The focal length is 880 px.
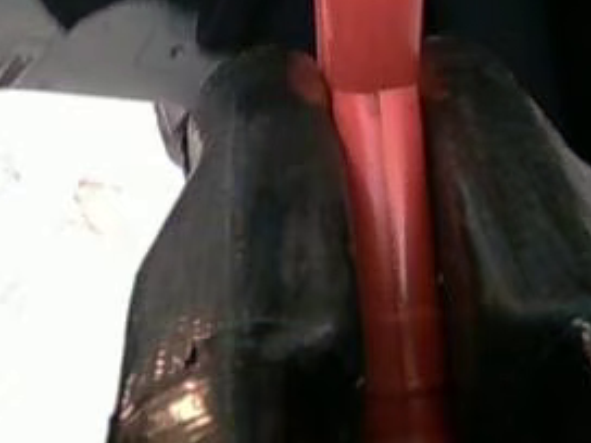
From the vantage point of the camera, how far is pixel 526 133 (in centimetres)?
7.4

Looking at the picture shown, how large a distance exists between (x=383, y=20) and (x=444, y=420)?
0.035 m

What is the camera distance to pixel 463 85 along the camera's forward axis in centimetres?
8.0

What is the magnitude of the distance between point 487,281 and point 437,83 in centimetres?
2.5

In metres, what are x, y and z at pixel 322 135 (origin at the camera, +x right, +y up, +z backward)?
(0.002, 0.008, -0.076)

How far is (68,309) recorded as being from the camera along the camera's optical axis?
2.874ft

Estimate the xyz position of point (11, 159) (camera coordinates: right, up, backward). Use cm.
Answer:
(-30.4, 6.8, -94.0)

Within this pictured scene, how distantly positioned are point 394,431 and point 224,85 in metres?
0.035

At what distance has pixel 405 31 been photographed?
0.260 feet

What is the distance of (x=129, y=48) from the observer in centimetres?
31.3

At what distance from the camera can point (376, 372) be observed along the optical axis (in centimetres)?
7.2

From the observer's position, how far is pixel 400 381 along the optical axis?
0.071 m

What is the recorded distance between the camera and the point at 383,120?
7.8cm

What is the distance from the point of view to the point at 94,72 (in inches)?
12.74

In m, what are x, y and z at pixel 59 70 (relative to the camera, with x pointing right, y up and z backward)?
(-0.086, 0.056, -0.318)

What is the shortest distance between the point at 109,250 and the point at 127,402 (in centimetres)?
83.2
